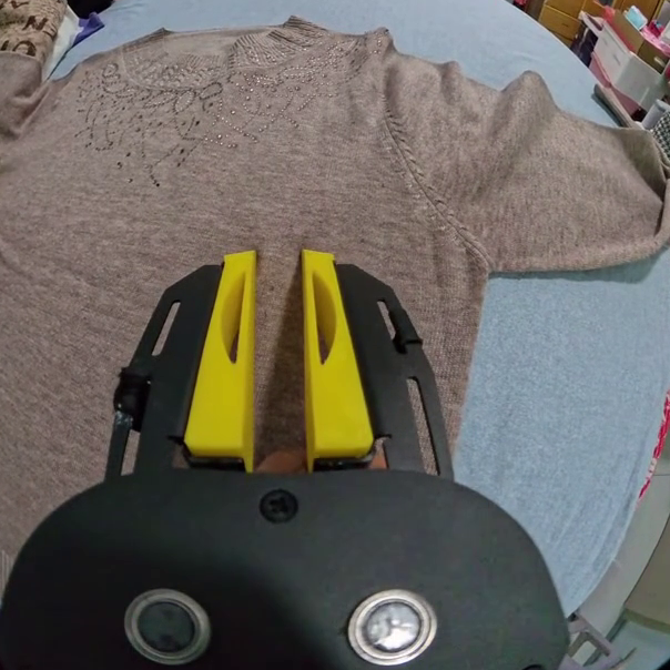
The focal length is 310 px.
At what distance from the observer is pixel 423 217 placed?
15.6 cm

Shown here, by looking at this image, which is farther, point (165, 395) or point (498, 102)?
point (498, 102)

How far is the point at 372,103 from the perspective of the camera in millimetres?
169

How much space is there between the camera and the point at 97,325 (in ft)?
0.458

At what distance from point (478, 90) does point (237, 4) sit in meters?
0.313

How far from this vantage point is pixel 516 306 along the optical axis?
0.152 meters

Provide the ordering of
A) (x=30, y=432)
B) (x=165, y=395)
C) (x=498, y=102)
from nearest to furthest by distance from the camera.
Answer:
(x=165, y=395), (x=30, y=432), (x=498, y=102)

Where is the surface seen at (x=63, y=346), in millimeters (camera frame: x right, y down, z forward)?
(-155, 15, 136)

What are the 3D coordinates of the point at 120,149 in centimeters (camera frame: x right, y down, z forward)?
(-15.7, -13.3, 16.3)

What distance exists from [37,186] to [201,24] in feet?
0.857

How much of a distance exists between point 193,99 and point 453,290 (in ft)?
0.752

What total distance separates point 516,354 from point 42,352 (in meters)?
0.267

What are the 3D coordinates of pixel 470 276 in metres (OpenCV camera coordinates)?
(0.070, -0.027, 0.151)

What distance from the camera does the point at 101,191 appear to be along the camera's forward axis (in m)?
0.155

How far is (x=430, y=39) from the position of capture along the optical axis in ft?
0.664

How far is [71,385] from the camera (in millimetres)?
133

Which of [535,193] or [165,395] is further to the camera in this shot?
[535,193]

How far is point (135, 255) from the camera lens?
14.8 centimetres

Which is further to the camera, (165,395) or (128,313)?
(128,313)

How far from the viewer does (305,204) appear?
0.511ft

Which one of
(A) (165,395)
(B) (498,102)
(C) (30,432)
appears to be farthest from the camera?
(B) (498,102)

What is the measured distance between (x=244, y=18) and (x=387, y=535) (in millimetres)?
421

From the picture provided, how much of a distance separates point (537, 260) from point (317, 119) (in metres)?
0.160
